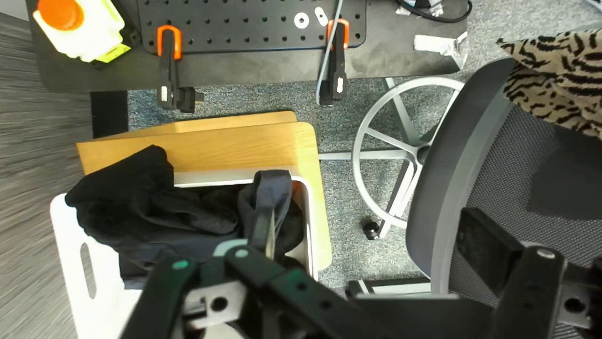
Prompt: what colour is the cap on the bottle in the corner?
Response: the cap is orange.

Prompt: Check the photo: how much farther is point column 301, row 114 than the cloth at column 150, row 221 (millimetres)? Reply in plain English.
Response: by 892 millimeters

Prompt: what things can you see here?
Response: there's a white basket with dark clothes in it, an office chair with patterned fabric on it, a black perforated board, two clamps, a wooden piece and a bottle with an orange cap.

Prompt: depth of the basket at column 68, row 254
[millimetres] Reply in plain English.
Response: Roughly 538 millimeters from the viewpoint.

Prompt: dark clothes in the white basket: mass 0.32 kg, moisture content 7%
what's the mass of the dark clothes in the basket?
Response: 0.32 kg

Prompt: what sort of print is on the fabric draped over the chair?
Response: black and tan animal stripes

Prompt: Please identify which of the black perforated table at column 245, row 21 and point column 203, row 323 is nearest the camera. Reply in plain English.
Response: Point column 203, row 323 sits closer.

